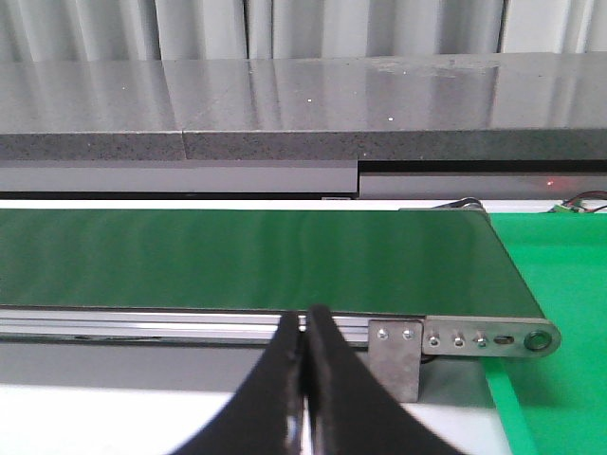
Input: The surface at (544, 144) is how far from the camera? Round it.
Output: 55 centimeters
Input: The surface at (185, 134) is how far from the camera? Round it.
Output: 59 centimeters
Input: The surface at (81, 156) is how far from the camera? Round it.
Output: 61 centimeters
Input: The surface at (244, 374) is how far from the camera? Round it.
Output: 35 centimeters
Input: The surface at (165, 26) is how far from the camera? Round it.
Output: 115 centimeters
